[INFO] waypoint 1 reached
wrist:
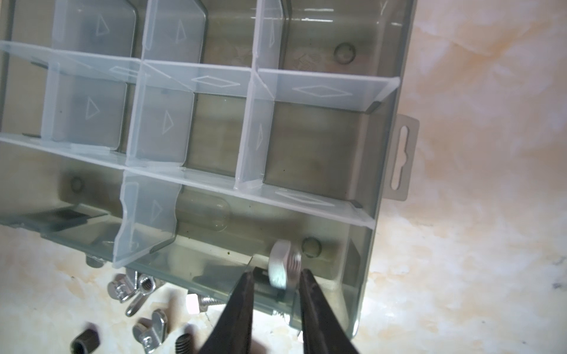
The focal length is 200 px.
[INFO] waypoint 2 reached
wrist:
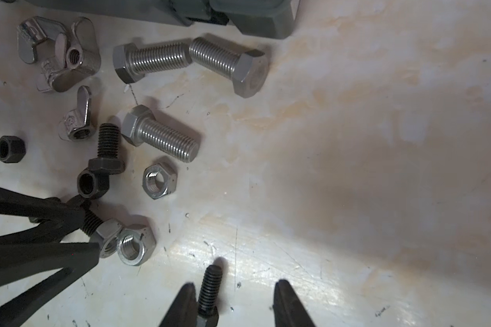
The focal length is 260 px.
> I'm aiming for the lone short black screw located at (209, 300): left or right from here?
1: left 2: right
1
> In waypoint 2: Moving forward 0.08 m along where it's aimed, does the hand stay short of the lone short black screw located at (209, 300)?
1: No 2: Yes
1
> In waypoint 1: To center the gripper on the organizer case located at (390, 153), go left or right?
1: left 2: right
2
